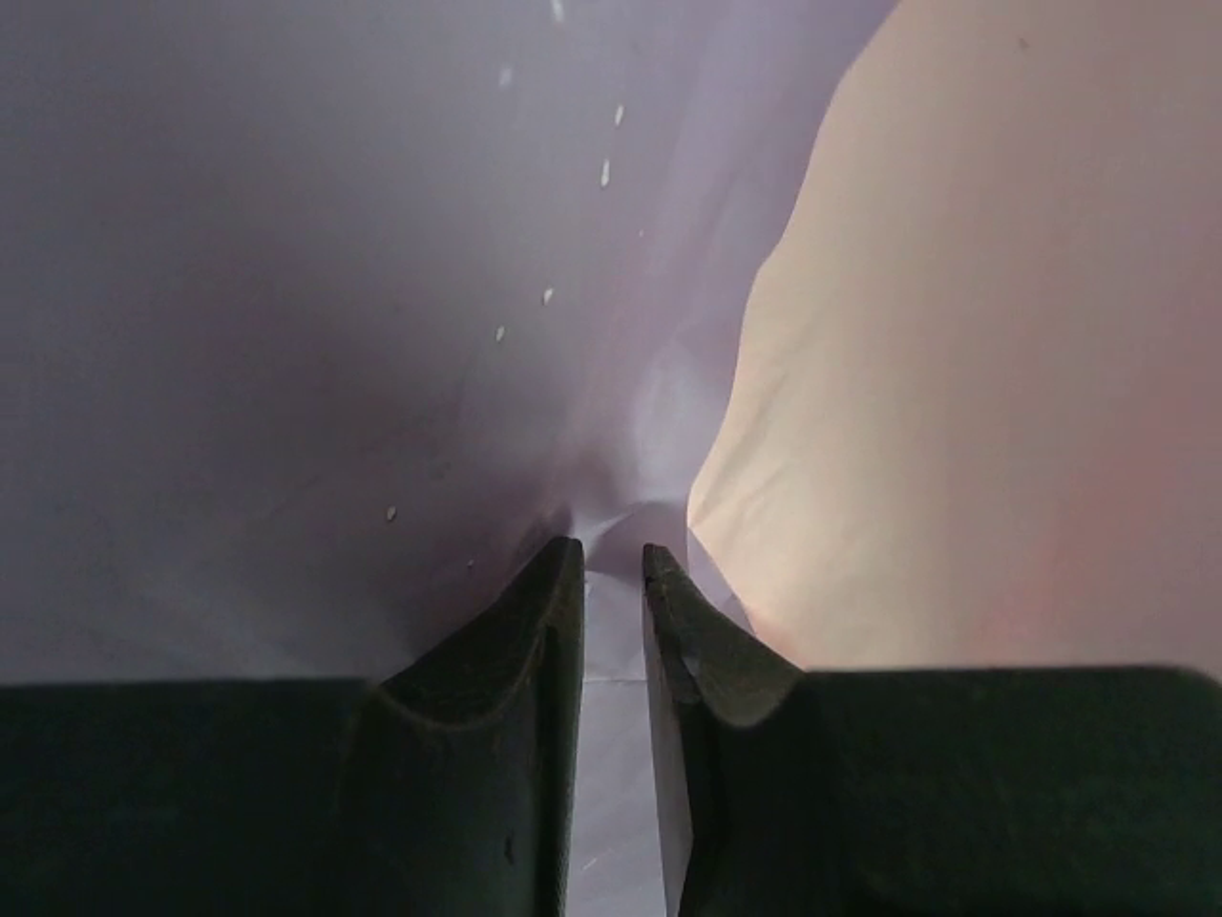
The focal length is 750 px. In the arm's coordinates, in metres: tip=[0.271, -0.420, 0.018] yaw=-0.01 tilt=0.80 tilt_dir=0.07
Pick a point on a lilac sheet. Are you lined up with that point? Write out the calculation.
Lilac sheet: pixel (371, 316)
Going straight down, the gripper lands at: (578, 529)
Error right in the image ~ -0.030 m
Error up in the image ~ 0.068 m
Image right, in the arm's axes = (cos(yaw), sin(yaw)) = (cos(-0.01), sin(-0.01)) = (1.000, -0.010)
Image up, in the arm's axes = (-sin(yaw), cos(yaw)) = (0.010, 1.000)
Move = error right * image right + error up * image up = -0.030 * (1.000, -0.010) + 0.068 * (0.010, 1.000) = (-0.029, 0.068) m
Goal = tip + move = (0.271, -0.420) + (-0.029, 0.068) = (0.242, -0.352) m
Distance to move = sqrt((-0.029)**2 + 0.068**2) = 0.074 m
Lined up (within 0.02 m)? 0.074 >= 0.02, so no
